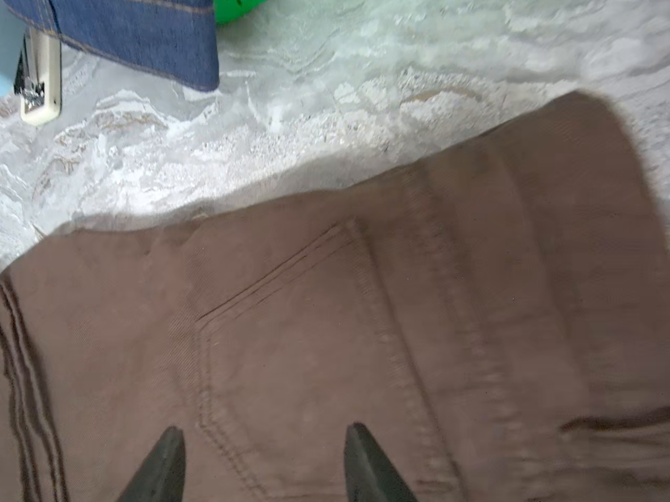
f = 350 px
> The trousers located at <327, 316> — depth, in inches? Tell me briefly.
The depth of the trousers located at <327, 316> is 7.5 in.
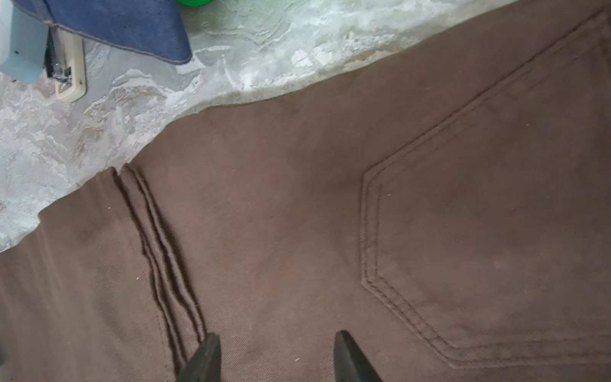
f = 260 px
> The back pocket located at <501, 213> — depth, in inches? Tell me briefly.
The depth of the back pocket located at <501, 213> is 5.4 in.
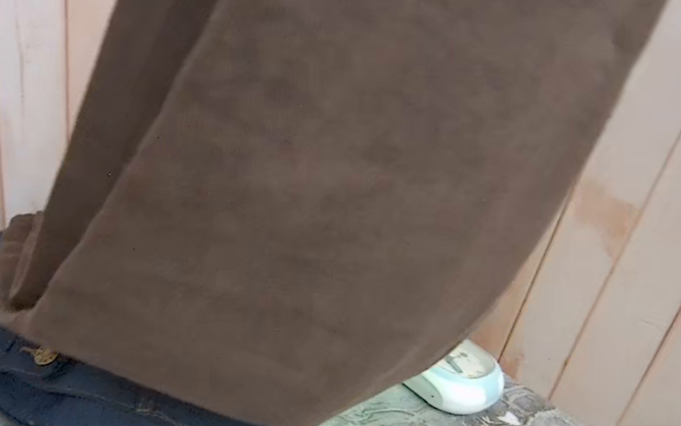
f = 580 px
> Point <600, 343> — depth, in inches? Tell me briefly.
The depth of point <600, 343> is 27.6 in.
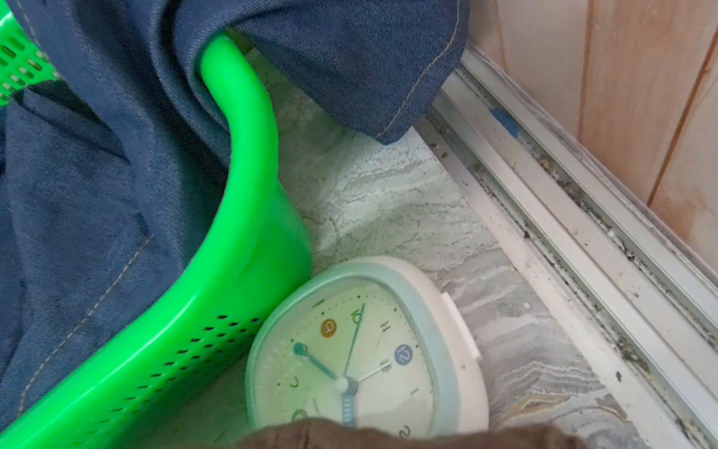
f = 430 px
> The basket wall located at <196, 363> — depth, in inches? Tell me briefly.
The depth of the basket wall located at <196, 363> is 7.7 in.
